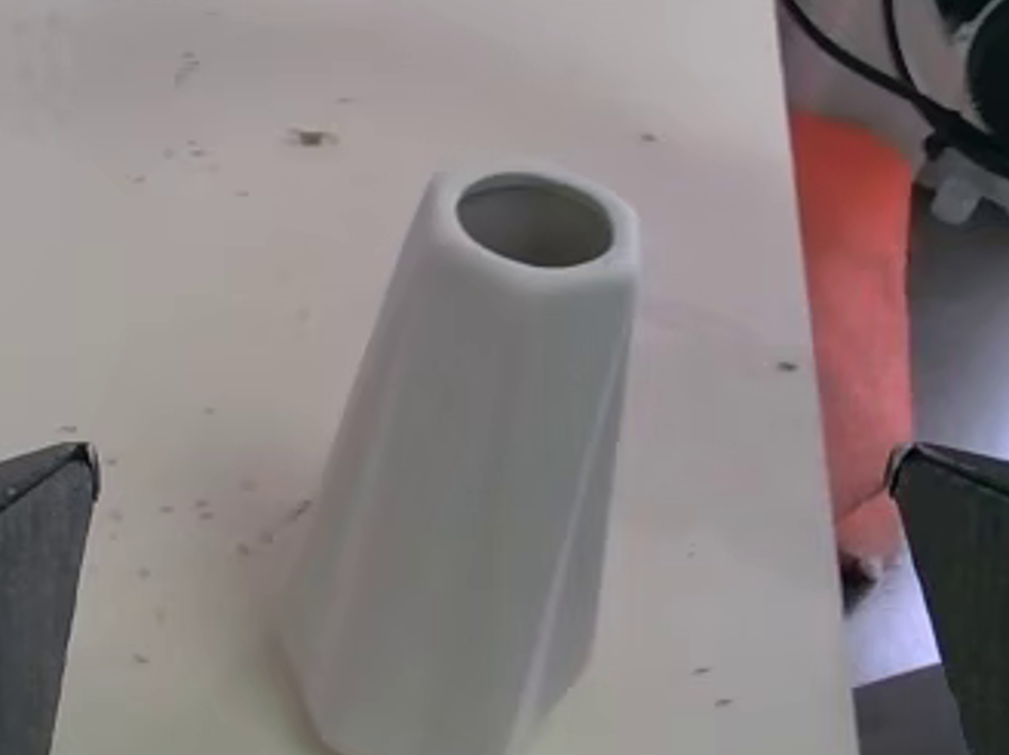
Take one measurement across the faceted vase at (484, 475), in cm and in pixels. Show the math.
Real size ≈ 5.7 cm
Opposite edges: (341, 426), (608, 518)
Apparent size = √((608 - 341)² + (518 - 426)²) = 282 px
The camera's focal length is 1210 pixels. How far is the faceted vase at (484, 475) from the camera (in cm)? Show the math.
Distance = focal length · real size / apparent size = 1210 · 5.7 / 282 = 24.5 cm
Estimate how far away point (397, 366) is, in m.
0.22
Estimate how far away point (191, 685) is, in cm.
29.6
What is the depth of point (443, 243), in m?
0.21
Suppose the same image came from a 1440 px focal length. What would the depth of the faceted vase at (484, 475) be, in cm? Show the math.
Distance = focal length · real size / apparent size = 1440 · 5.7 / 282 = 29.1 cm
